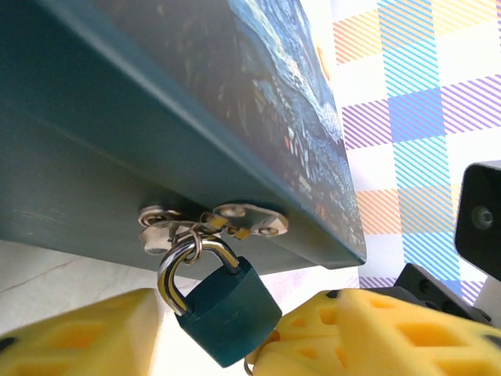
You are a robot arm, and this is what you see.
Q: fingertips—the padlock distance (cm)? Leave out the unit.
A: 1.5
